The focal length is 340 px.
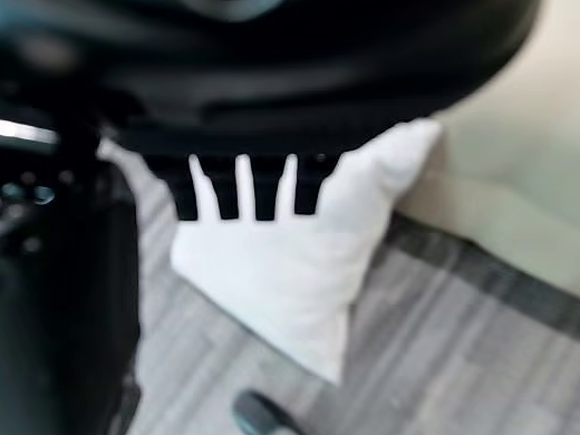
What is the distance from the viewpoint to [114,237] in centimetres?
8.0

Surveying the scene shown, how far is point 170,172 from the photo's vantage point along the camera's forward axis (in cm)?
10.6

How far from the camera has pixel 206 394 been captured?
590 mm

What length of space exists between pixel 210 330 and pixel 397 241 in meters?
0.39

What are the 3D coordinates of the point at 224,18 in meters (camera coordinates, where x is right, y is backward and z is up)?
(-0.009, -0.047, 0.028)

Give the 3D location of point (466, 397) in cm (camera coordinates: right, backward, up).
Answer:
(25.5, -50.2, -26.1)

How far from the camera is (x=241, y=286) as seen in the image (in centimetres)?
50.1

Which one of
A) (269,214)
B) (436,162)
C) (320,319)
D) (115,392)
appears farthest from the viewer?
(320,319)

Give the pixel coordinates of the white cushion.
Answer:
[299,249]

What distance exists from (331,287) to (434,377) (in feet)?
0.71

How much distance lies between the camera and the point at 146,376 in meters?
0.64

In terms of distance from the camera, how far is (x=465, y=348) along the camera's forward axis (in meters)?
0.53

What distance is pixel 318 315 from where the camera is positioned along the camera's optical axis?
0.50 meters

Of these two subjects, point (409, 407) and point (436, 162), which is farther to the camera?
point (409, 407)

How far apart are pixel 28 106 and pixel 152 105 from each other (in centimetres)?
2.4

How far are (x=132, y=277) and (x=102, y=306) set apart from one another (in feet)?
0.04

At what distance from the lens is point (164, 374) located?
626mm

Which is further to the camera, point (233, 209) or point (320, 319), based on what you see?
point (320, 319)
